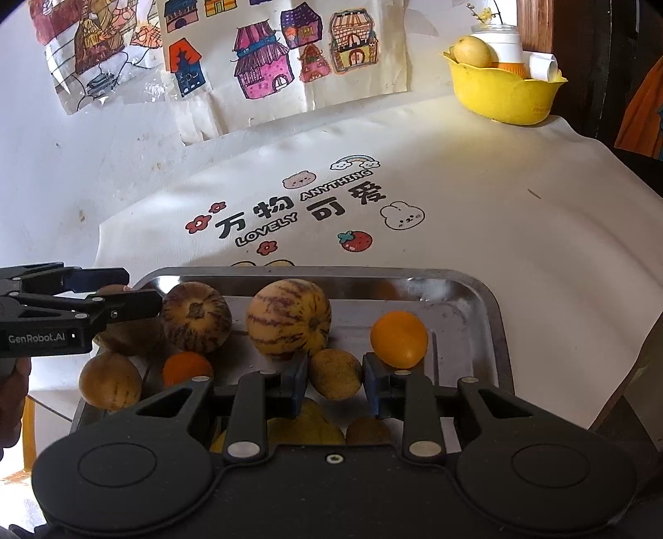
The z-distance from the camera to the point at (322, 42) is 33.7 centimeters.
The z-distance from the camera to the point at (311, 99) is 39.0 centimeters.
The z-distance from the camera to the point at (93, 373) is 15.2 centimeters.
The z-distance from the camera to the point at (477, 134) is 36.9 centimeters.
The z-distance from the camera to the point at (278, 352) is 16.7 centimeters.
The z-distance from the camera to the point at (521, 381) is 16.6 centimeters.
